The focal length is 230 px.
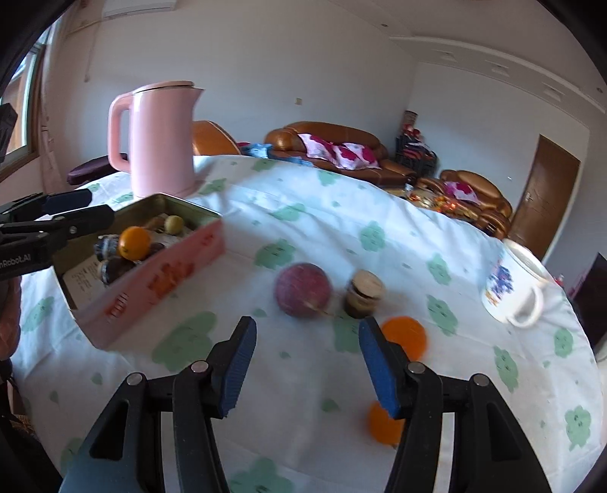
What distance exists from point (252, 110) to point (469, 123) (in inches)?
138.23

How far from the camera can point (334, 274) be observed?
0.273 metres

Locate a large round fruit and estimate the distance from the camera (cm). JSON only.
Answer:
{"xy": [303, 290], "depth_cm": 18.8}

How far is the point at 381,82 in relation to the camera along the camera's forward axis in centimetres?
288.7

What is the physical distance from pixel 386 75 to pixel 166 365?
4.424 metres

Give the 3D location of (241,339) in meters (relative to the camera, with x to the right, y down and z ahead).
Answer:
(-0.027, 0.033, 0.091)

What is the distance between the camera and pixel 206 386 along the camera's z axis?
6.6 centimetres

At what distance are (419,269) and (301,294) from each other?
0.705 ft

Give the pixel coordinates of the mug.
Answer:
[510,292]

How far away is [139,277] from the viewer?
163mm

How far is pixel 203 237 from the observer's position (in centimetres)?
22.8

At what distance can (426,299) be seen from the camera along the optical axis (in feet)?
0.849

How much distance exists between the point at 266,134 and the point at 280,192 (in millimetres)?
2530

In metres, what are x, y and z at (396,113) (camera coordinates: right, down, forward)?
(1.672, -2.738, 3.466)

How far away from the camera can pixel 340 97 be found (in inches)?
106.22

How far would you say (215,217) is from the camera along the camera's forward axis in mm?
263

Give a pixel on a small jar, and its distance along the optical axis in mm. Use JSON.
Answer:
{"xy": [364, 294], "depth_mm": 207}

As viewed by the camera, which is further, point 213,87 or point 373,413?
point 213,87

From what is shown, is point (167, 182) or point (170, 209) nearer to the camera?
point (170, 209)

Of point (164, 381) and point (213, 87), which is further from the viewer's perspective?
point (213, 87)
